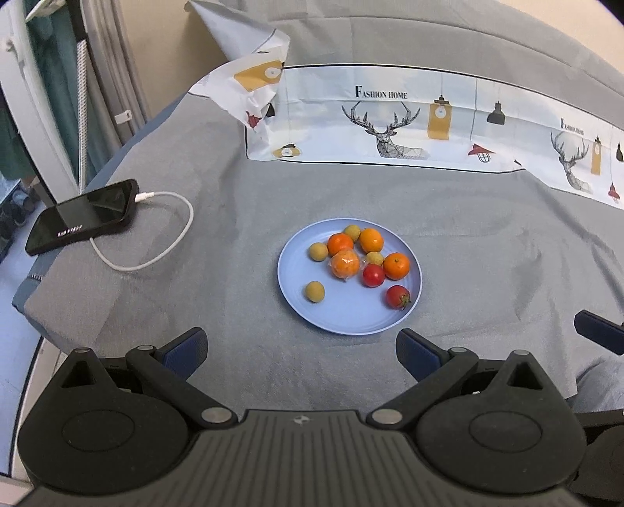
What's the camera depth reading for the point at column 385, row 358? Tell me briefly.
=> Looks like 323mm.
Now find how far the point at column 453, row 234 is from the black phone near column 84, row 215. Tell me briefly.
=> It's about 535mm.
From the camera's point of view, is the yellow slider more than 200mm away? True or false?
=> I don't see the yellow slider anywhere in the frame.
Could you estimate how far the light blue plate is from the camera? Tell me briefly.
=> Close to 360mm.
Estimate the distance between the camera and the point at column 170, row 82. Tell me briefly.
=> I'd say 763mm.
